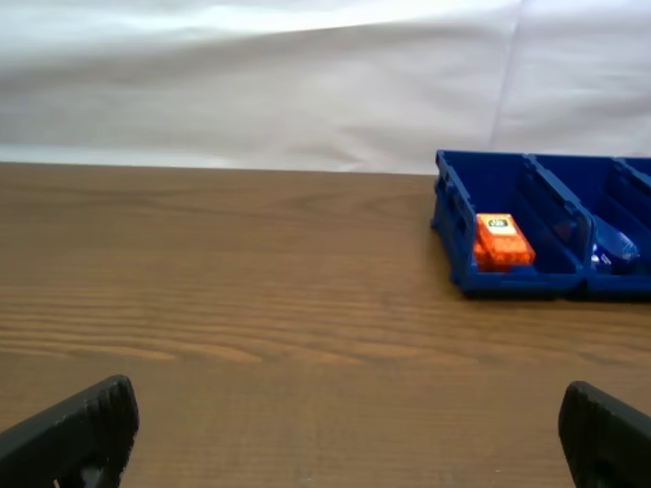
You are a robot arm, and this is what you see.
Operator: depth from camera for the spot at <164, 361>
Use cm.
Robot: 31.5 cm
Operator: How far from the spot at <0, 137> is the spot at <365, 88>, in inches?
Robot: 19.2 in
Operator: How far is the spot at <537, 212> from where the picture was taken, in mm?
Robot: 415 mm
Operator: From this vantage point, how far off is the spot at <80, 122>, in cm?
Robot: 57.5 cm
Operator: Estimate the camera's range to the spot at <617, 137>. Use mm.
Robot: 554 mm
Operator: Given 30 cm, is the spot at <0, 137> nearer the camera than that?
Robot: No
